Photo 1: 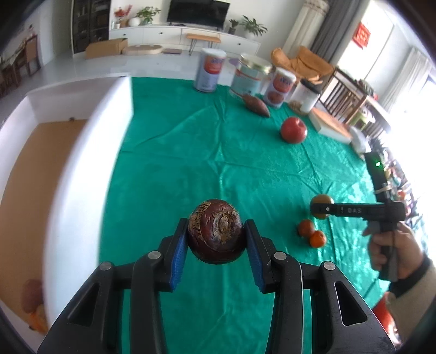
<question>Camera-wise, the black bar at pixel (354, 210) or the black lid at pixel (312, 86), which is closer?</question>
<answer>It's the black bar.</answer>
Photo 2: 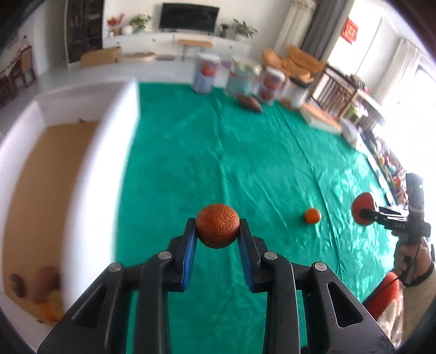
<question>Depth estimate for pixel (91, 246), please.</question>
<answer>About 13.5 cm from the camera.</answer>
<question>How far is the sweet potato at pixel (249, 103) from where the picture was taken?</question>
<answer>It's 44.6 cm away.</answer>
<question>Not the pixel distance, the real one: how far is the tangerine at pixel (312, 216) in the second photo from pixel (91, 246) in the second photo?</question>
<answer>35.2 cm or so.</answer>
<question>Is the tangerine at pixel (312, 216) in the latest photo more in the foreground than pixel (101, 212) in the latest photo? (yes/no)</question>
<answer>No.</answer>
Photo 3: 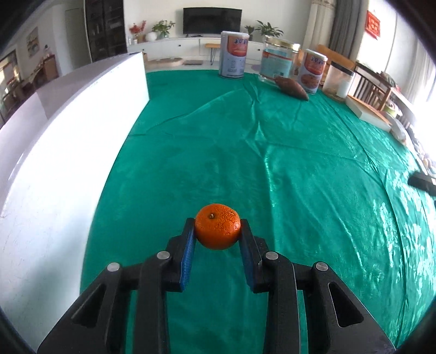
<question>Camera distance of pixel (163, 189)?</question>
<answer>Around 16.4 cm.</answer>
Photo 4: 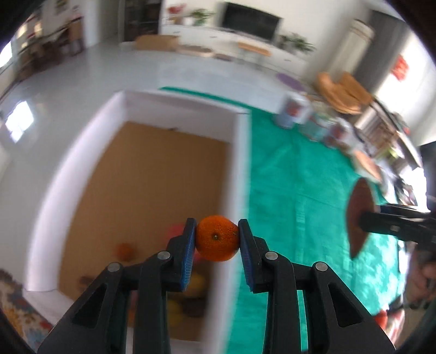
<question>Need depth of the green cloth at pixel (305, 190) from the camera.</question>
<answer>About 41.5 cm.</answer>
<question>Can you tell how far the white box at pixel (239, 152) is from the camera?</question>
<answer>Around 29.2 cm.</answer>
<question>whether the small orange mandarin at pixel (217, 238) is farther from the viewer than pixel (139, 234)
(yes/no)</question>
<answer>No.</answer>
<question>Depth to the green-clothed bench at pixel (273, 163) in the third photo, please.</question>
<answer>Estimated at 19.4 cm.</answer>
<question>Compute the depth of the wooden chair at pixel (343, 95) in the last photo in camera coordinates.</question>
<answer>Its depth is about 162.6 cm.</answer>
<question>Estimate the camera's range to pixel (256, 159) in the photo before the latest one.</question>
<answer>19.6 cm, roughly.</answer>
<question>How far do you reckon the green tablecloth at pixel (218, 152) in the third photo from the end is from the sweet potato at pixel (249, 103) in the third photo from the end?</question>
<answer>~21.8 cm</answer>
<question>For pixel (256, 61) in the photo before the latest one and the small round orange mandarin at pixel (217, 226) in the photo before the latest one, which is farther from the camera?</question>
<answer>Pixel (256, 61) in the photo before the latest one sits farther back.</answer>
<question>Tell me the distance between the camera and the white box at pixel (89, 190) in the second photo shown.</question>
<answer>Approximately 14.2 cm.</answer>
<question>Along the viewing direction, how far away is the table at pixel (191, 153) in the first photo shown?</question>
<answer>Approximately 30.0 cm.</answer>
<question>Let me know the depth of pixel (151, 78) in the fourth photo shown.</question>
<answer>The depth is 149.5 cm.</answer>
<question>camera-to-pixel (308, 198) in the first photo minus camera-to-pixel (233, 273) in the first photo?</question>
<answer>About 10.6 cm.</answer>
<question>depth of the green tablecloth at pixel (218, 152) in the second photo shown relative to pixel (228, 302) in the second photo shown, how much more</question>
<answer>Approximately 14.9 cm.</answer>
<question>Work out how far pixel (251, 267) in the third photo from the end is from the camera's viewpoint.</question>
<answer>7.1 cm from the camera.</answer>
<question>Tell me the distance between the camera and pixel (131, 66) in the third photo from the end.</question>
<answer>Roughly 168.1 cm.</answer>
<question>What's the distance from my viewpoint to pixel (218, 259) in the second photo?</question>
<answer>Estimated at 22.6 cm.</answer>
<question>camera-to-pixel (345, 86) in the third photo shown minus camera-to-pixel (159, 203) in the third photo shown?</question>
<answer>17.7 cm, approximately.</answer>
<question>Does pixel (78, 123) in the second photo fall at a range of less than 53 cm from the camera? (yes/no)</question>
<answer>Yes.</answer>
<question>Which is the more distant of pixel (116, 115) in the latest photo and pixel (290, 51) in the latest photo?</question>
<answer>Pixel (290, 51) in the latest photo, I'd say.</answer>
